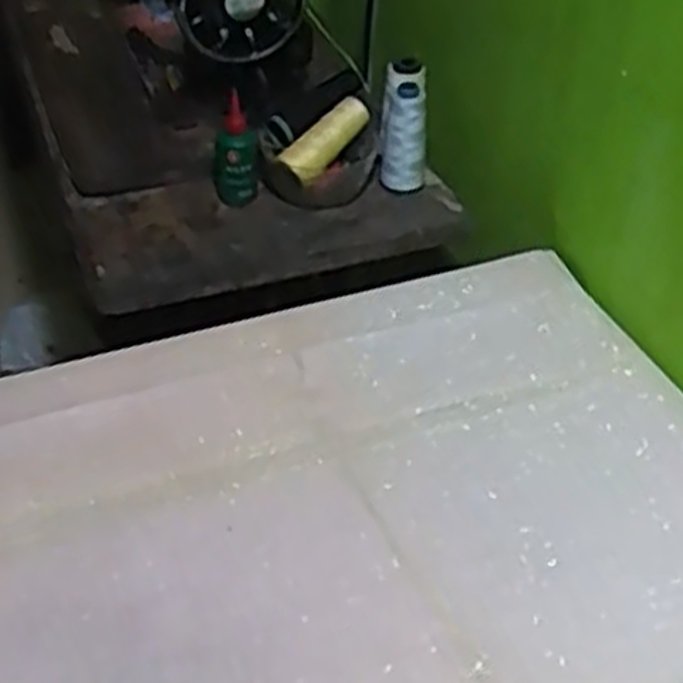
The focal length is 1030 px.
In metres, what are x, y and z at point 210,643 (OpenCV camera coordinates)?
(-0.084, 0.194, 0.673)

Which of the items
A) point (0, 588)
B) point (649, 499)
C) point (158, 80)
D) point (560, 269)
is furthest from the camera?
point (158, 80)

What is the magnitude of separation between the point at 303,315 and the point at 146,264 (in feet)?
0.605

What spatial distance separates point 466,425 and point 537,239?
27.4 centimetres

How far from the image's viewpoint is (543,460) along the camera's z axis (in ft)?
2.645

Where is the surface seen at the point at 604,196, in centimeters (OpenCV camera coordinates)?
(23.6, -13.1, 93.8)

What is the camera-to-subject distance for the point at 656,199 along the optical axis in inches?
34.11

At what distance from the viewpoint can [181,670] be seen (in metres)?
0.660

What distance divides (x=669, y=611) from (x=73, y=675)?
391 millimetres

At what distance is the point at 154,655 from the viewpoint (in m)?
0.669

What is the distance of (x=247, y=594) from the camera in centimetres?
70.1

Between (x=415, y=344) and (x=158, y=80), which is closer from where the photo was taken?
(x=415, y=344)

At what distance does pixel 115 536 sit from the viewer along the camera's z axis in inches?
29.46

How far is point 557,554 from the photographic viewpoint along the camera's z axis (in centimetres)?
74.2

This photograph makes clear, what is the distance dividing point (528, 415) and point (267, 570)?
10.08 inches

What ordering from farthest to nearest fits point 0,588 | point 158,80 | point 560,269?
point 158,80 > point 560,269 > point 0,588

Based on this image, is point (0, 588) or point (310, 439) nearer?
point (0, 588)

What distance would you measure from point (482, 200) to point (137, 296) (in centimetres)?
37.3

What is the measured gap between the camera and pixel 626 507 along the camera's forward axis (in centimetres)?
77.6

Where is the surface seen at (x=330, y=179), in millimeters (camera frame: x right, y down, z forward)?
(-12, -168, 1065)

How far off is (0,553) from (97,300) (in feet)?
1.025

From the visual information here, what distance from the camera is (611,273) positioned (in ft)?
3.083

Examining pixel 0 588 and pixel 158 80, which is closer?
pixel 0 588
